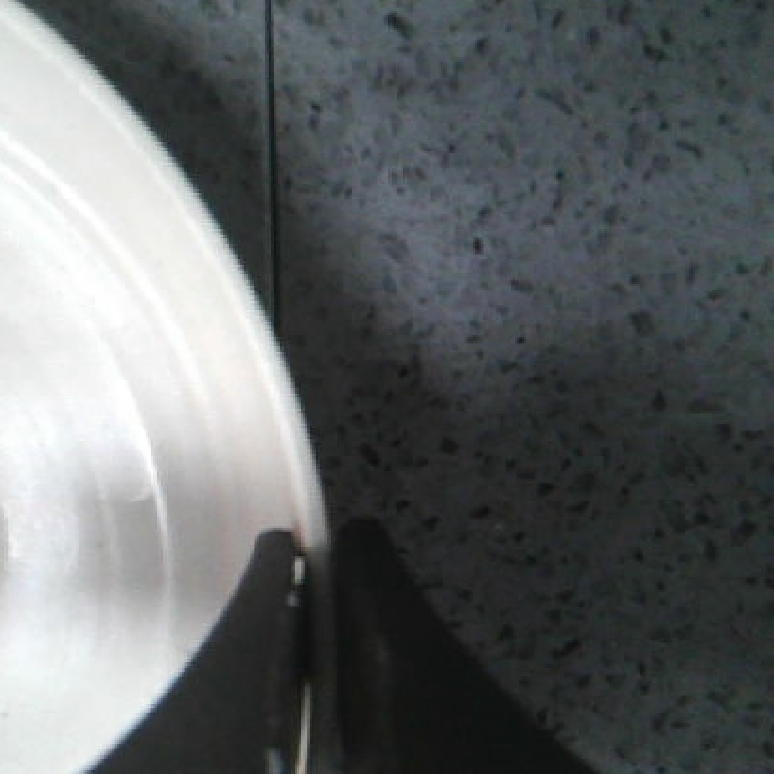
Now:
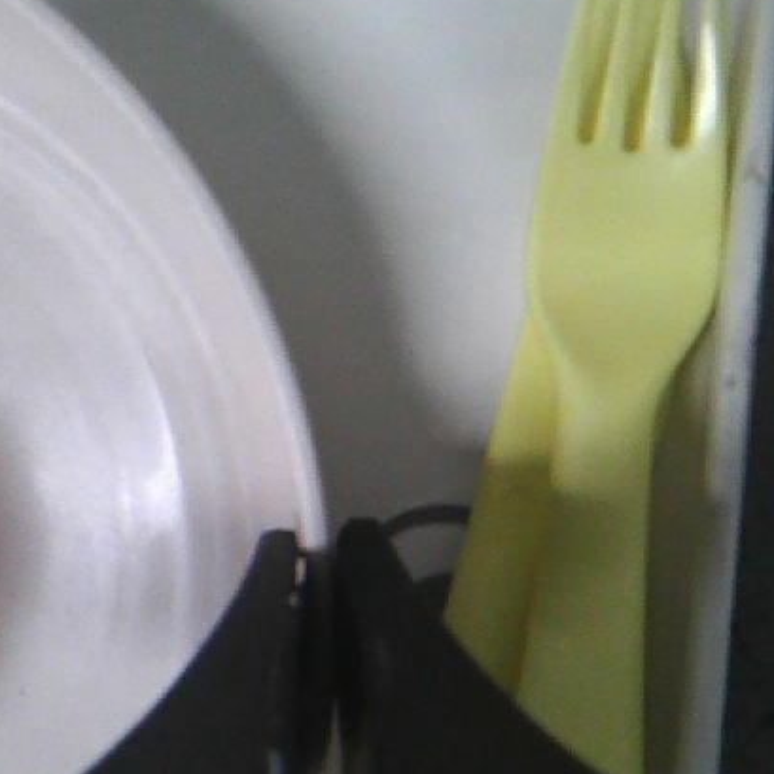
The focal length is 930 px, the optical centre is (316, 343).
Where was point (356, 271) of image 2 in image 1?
out of view
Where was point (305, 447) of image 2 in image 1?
moved
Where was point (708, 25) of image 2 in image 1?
out of view
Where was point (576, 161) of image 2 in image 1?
out of view
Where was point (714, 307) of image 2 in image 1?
out of view
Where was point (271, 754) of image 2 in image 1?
on the gripper
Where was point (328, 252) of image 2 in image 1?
out of view
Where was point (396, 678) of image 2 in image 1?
on the gripper
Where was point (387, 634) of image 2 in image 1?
on the gripper
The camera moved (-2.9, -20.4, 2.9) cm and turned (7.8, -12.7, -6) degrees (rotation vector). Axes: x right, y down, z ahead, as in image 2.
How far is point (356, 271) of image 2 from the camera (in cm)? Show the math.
In image 1: out of view, so can't triangulate
Depth by eye ≈ 15.5 cm
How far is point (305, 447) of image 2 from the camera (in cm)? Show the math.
In image 1: it moved, so can't triangulate
Depth by eye ≈ 13.4 cm
